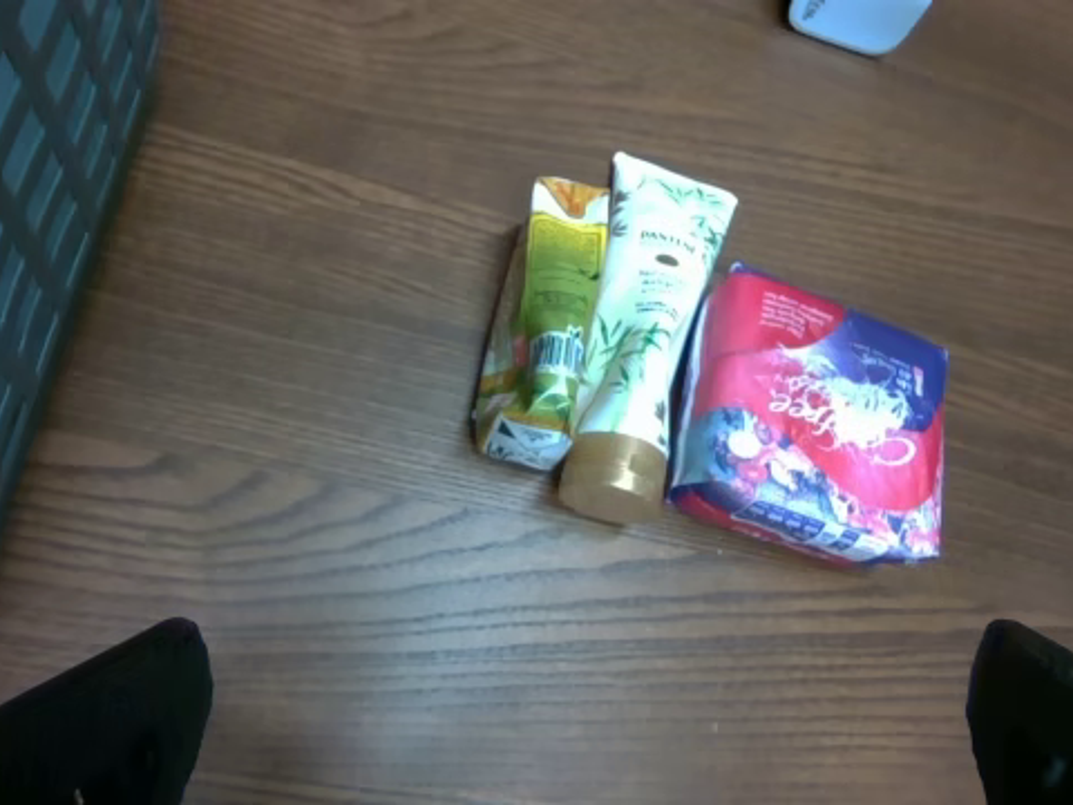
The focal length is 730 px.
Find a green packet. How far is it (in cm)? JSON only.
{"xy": [526, 394], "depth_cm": 31.0}
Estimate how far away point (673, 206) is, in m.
0.403
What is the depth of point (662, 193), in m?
0.408
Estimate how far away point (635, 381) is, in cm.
33.7
